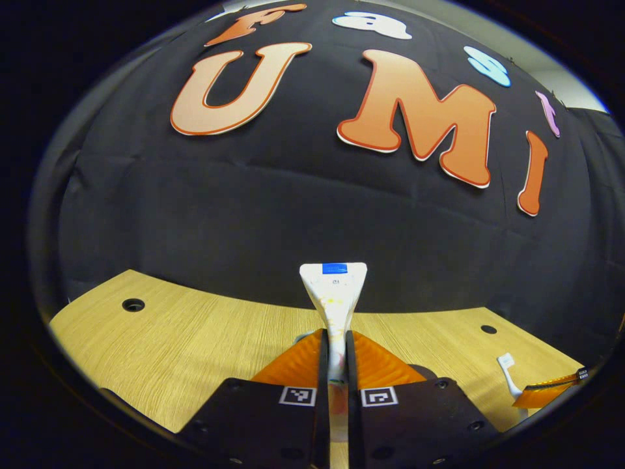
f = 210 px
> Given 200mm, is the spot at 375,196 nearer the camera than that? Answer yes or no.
No
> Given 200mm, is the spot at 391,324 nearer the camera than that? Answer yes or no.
No
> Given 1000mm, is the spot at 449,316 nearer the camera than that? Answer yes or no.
Yes
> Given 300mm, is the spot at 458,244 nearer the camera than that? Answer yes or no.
No
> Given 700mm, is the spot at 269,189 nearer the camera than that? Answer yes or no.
Yes
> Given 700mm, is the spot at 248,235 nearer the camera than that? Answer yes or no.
Yes
